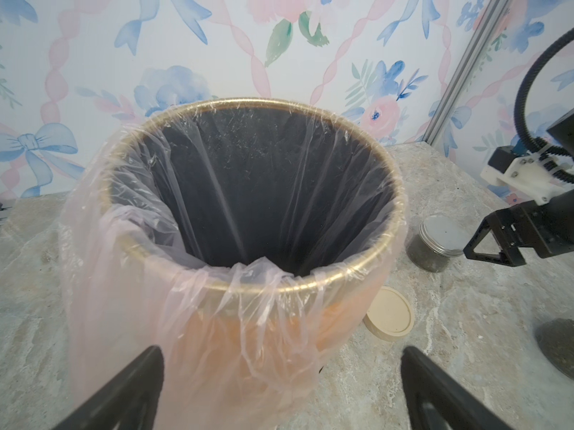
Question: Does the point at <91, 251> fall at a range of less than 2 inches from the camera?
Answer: No.

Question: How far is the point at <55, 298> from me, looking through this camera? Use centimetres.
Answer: The depth is 36.0 centimetres.

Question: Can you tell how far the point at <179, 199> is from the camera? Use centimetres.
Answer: 23.3 centimetres.

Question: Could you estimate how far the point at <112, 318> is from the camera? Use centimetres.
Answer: Somewhere near 12.7 centimetres.

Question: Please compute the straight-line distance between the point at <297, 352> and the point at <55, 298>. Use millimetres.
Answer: It's about 433 millimetres.

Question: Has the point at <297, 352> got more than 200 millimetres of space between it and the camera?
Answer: No.

